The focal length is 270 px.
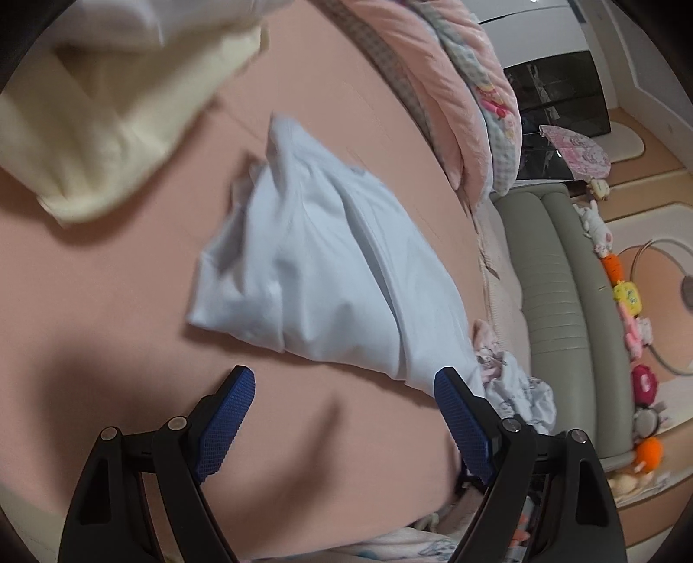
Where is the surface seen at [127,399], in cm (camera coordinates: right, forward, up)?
(-8.8, 7.4, -4.3)

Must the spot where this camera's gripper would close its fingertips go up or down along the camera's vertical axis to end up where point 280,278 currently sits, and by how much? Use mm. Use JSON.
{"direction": "up", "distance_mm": 41}

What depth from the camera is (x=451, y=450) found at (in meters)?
0.31

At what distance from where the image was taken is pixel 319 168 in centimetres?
12.6

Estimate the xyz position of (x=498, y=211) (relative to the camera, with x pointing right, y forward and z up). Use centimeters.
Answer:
(88.9, 128.5, 48.0)

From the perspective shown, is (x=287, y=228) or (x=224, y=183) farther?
(x=224, y=183)

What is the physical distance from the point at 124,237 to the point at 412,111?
2.514ft

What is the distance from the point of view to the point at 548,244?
3.381 feet

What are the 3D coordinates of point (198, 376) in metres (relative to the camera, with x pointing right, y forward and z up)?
(-0.066, 0.103, -0.037)

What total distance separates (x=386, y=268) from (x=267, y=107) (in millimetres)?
171

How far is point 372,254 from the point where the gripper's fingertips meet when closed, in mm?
59

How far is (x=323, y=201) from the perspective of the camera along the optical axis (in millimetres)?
122

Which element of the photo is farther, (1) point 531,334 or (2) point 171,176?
(1) point 531,334

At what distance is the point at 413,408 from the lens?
9.69 inches

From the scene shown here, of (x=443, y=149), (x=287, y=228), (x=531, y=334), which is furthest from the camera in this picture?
(x=531, y=334)

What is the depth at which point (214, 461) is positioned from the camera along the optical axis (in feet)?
0.22

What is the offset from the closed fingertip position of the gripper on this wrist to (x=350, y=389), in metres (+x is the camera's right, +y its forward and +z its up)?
(0.005, 0.050, -0.033)

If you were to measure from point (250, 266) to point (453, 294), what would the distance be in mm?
191

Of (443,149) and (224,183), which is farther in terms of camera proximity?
(443,149)

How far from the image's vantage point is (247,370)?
0.353 ft

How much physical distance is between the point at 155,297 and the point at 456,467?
0.43 metres

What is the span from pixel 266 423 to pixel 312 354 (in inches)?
1.81

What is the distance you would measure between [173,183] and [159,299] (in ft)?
0.20

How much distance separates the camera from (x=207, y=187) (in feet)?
0.41

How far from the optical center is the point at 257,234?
0.10 m

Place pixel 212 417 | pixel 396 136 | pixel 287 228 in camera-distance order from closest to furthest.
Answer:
pixel 212 417 → pixel 287 228 → pixel 396 136

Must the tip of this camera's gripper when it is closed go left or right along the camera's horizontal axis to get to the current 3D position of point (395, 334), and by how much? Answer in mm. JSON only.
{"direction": "right", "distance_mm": 30}
